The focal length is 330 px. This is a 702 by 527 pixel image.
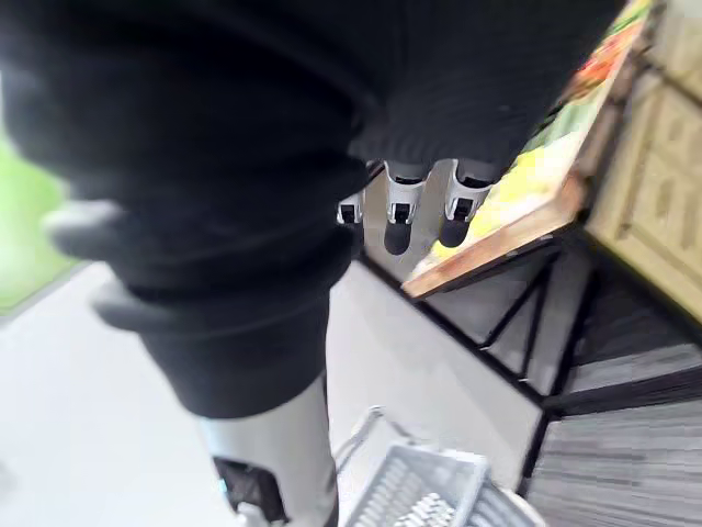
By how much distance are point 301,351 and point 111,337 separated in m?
0.929

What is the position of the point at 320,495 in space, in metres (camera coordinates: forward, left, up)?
(0.144, 0.009, -0.095)

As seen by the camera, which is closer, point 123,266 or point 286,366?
point 123,266

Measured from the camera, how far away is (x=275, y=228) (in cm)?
6.4

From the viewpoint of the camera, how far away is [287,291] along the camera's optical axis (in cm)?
7.3

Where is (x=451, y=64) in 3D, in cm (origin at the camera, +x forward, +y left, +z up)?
(6.2, -2.0, 4.0)

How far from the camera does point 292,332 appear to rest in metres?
0.083

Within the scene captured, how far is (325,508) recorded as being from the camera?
0.149 metres

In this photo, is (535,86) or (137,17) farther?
(535,86)

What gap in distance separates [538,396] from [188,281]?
128.0 centimetres

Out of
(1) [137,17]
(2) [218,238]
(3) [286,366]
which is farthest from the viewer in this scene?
(3) [286,366]

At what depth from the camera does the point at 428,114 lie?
0.073m

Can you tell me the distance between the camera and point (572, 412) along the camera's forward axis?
0.958m

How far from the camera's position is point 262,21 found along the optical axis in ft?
0.149

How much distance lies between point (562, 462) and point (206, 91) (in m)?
1.117

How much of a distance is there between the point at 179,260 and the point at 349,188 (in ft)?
0.122

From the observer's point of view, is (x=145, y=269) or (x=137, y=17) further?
(x=145, y=269)

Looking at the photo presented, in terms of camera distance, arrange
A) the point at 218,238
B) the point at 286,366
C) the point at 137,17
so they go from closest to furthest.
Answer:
1. the point at 137,17
2. the point at 218,238
3. the point at 286,366

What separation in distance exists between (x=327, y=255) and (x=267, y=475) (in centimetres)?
9.5

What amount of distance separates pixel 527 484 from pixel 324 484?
103.9 centimetres

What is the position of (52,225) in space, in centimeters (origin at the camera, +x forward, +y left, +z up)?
(6.2, 5.4, 1.0)

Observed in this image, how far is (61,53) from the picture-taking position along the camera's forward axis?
4.2 centimetres

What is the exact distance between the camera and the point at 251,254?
66 mm
